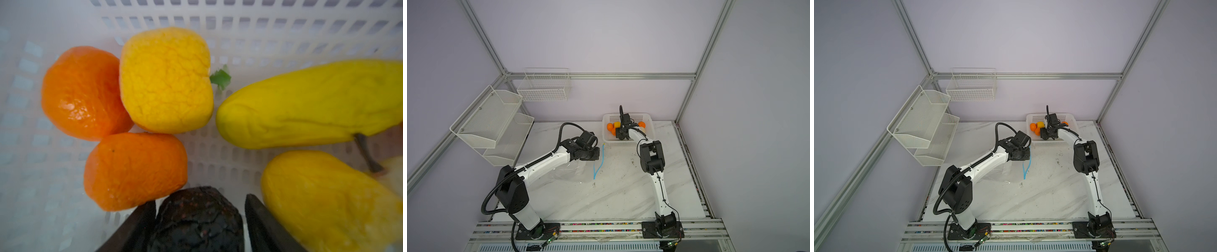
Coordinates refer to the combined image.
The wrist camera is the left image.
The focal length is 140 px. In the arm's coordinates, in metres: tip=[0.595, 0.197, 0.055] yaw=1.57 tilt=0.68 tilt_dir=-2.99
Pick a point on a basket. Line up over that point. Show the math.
Basket: at (261, 28)
Where the gripper would land: (197, 202)
Gap right in the picture ≈ 0.044 m
Gap up in the picture ≈ 0.102 m
Picture right, in the arm's axes = (cos(yaw), sin(yaw)) = (cos(1.57), sin(1.57)) = (0.001, 1.000)
Picture up, in the arm's axes = (-sin(yaw), cos(yaw)) = (-1.000, 0.001)
Move = gap right × picture right + gap up × picture up = 0.044 × (0.001, 1.000) + 0.102 × (-1.000, 0.001) = (-0.102, 0.044) m
Target = tip + move = (0.595, 0.197) + (-0.102, 0.044) = (0.493, 0.241) m
Length of the move = √((-0.102)² + 0.044²) = 0.111 m
Already lined up (within 0.02 m)? 0.111 ≥ 0.02, so no
